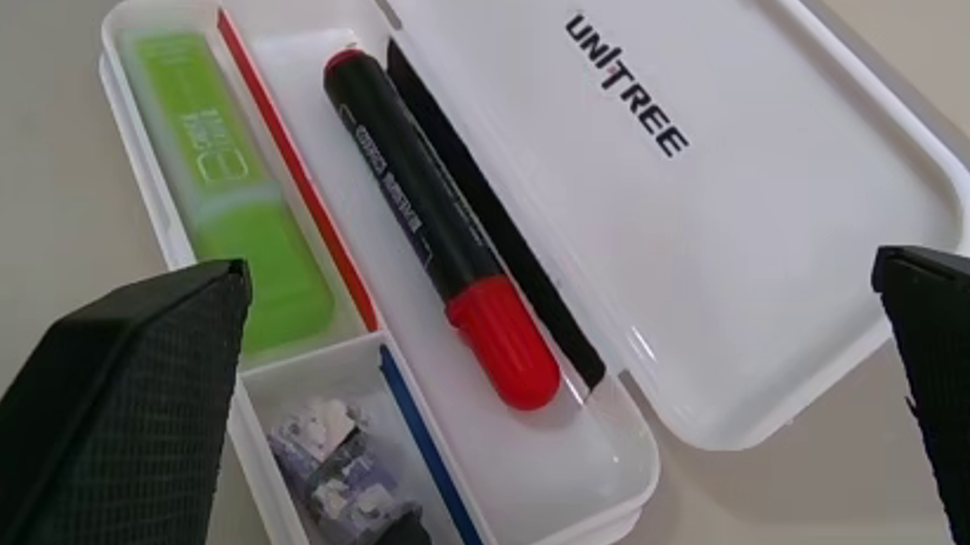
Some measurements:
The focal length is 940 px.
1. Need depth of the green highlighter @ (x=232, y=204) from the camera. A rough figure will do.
~25cm
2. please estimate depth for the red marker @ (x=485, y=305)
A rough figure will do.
~25cm
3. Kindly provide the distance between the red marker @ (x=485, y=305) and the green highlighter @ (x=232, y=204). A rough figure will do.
~7cm
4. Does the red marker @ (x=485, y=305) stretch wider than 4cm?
no
